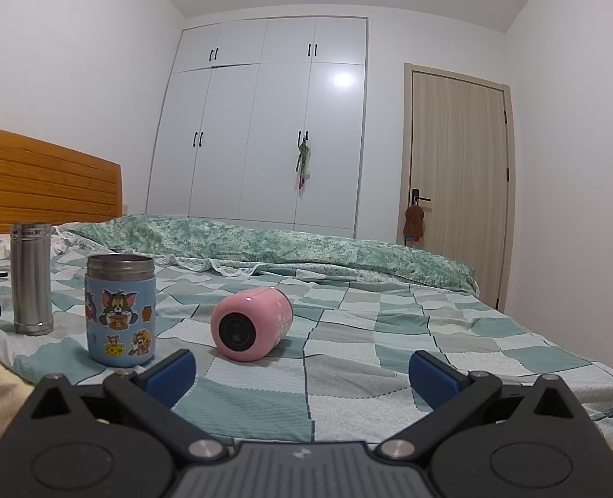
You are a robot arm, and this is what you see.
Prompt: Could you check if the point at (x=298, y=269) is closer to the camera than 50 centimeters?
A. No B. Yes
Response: A.

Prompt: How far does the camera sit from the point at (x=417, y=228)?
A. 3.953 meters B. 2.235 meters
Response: B.

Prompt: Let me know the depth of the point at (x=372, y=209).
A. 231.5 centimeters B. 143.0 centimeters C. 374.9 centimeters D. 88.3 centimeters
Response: A.

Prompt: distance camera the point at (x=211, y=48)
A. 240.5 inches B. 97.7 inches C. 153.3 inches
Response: B.

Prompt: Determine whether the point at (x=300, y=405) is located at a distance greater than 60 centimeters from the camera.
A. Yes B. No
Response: B.

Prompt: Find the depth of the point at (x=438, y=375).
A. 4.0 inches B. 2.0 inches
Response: A.

